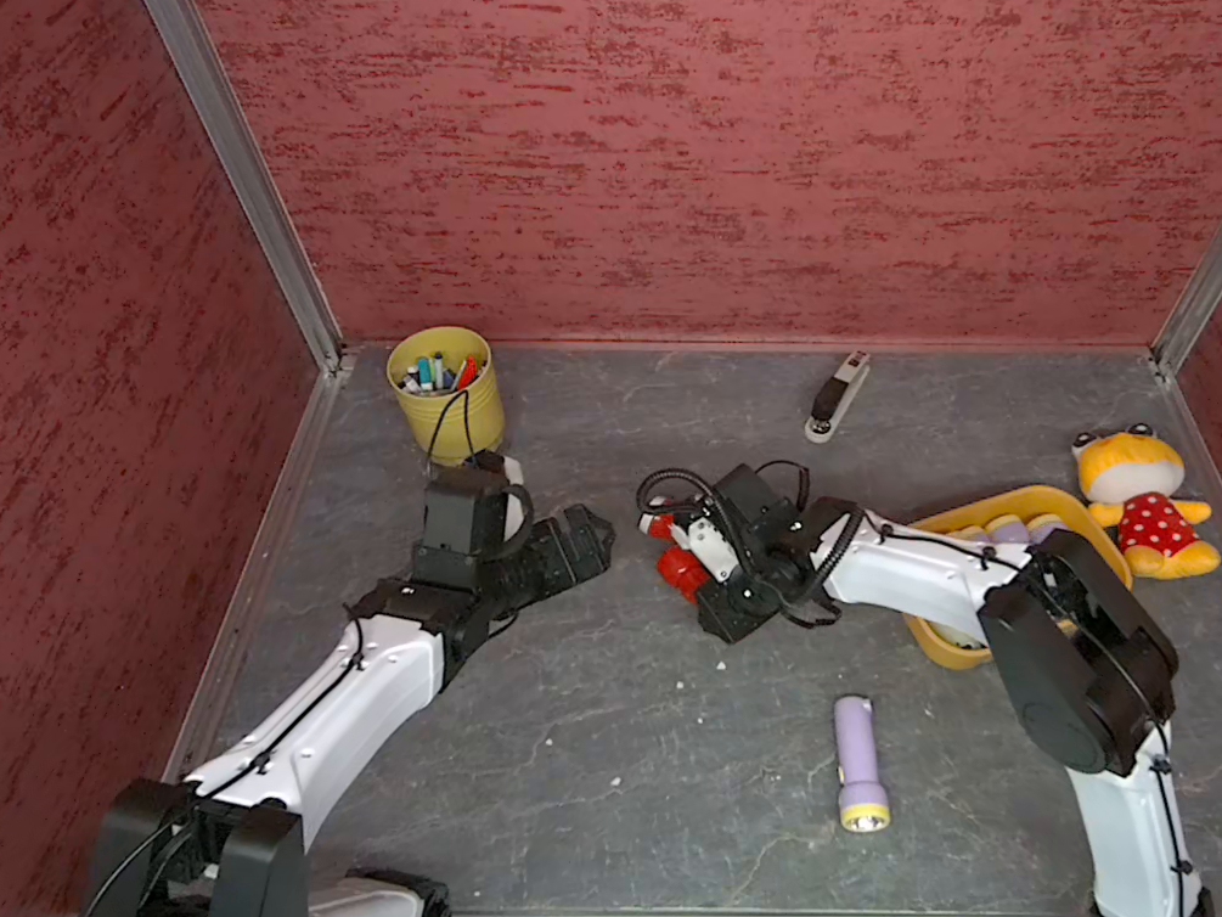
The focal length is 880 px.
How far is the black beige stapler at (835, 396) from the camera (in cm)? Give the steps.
Opposite edges: (812, 441), (858, 350)
True size: about 13.9 cm
Apparent size = sqrt((858 - 812)^2 + (441 - 350)^2) = 102 px
Depth = focal length * true size / apparent size = 880 * 13.9 / 102 = 119.9 cm
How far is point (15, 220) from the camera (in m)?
0.708
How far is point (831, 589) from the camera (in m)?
0.706
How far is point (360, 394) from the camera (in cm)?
118.3
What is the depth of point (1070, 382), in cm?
120.5
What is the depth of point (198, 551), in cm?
97.1
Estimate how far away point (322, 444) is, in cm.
114.7
